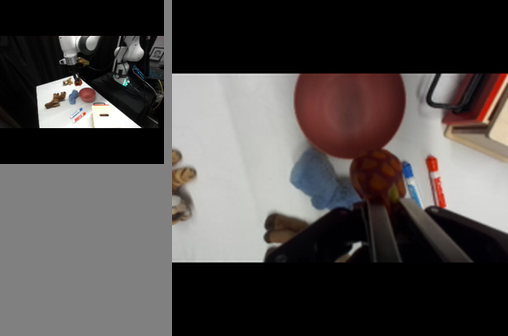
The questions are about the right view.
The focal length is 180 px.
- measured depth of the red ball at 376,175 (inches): 5
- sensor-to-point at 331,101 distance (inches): 13
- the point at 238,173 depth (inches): 14
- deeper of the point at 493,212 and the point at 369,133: point at 493,212
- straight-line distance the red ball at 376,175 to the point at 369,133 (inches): 9
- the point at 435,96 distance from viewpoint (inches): 14
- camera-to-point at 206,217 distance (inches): 15
